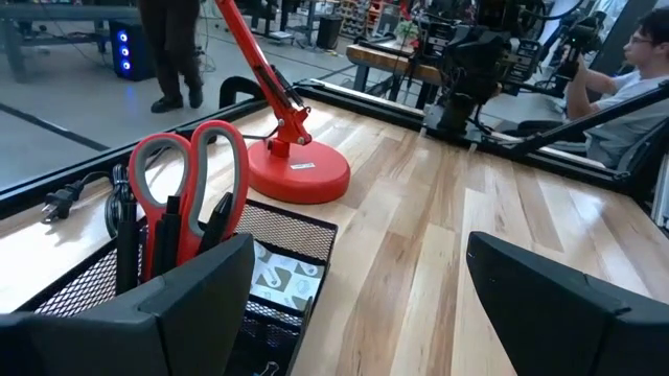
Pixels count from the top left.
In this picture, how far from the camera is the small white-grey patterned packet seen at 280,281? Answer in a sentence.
The scene depth at the small white-grey patterned packet seen at 280,281 is 0.292 m.
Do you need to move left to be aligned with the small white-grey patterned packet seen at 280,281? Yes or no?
Yes.
